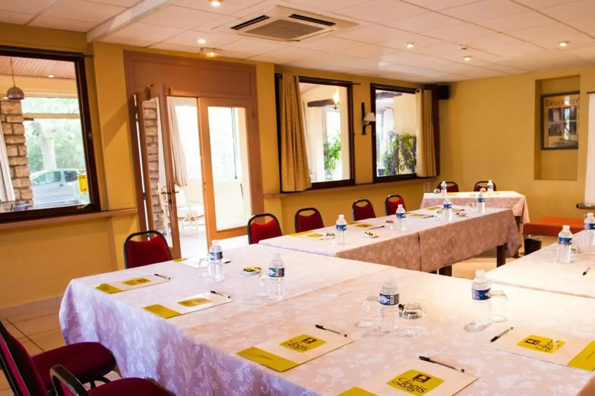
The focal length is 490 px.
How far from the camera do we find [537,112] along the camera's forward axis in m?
8.01

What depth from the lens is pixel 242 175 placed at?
22.8ft

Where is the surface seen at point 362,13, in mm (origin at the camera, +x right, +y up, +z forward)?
(571, 1567, 4305)

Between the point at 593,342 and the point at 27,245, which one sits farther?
the point at 27,245

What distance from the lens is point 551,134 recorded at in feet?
26.4

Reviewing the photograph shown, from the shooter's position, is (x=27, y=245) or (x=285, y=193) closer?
(x=27, y=245)

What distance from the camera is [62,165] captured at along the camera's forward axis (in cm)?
557

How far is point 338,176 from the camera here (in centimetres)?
815

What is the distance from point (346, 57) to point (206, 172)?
2277 mm

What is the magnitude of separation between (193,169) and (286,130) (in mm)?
2814

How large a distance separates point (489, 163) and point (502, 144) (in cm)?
43

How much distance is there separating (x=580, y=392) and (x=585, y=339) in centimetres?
41

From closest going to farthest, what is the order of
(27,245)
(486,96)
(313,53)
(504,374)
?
(504,374) < (27,245) < (313,53) < (486,96)

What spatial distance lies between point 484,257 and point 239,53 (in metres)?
3.93

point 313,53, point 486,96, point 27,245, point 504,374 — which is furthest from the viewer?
point 486,96

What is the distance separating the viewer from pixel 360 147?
8088 millimetres

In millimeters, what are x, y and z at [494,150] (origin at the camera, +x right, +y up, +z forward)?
(3533, 836, 8569)

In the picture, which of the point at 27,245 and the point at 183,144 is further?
the point at 183,144

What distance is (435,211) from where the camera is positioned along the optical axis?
522cm

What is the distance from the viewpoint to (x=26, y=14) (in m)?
4.48

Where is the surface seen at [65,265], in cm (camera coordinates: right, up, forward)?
(-233, -70, 520)

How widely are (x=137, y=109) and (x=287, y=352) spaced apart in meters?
4.34

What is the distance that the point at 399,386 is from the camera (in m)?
1.32
